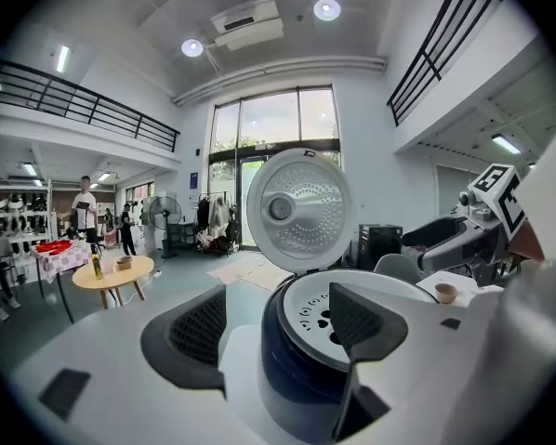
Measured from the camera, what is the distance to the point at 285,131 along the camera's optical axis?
3.40 meters

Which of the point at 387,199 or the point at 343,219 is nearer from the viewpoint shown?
the point at 343,219

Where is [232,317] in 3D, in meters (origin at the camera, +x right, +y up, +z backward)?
(-0.489, -1.034, -1.347)

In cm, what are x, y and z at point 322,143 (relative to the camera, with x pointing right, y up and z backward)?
(112.2, 201.1, -320.5)

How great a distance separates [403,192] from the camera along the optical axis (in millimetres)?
2587

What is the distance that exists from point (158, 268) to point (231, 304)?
202.1cm

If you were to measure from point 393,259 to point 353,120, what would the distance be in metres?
3.49

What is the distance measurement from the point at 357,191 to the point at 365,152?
0.96 metres

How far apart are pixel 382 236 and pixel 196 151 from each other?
5.11m

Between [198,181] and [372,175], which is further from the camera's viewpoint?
[198,181]

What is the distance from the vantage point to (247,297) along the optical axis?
5.621 ft

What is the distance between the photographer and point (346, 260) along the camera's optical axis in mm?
2790

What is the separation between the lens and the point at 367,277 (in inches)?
9.88

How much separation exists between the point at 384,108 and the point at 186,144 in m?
5.88

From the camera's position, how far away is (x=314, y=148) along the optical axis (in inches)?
128.20

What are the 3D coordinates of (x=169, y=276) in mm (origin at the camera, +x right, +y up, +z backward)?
(-1939, -984, -2109)

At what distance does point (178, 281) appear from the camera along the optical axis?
6.553 feet

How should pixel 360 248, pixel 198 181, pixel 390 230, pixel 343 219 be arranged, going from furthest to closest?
1. pixel 198 181
2. pixel 360 248
3. pixel 390 230
4. pixel 343 219

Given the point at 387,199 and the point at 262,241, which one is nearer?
the point at 262,241

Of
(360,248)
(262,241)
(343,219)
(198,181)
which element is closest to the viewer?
(262,241)

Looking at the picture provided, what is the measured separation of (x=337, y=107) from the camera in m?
2.80

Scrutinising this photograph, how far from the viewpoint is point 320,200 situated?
31.2cm

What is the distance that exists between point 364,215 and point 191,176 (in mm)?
4775
